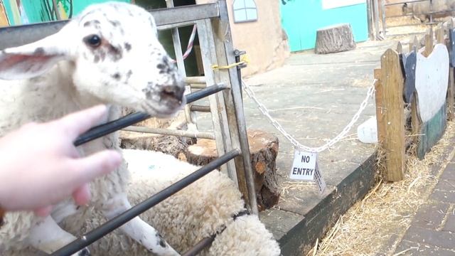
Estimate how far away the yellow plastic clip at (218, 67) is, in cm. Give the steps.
Endpoints: (213, 70), (248, 58)
Physical size: about 16.6 cm
Size in pixels = sqrt((248 - 213)^2 + (70 - 58)^2) = 37 px
Focal length: about 410 px
Distance from the camera = focal length * physical size / size in pixels = 410 * 16.6 / 37 = 183.9 cm
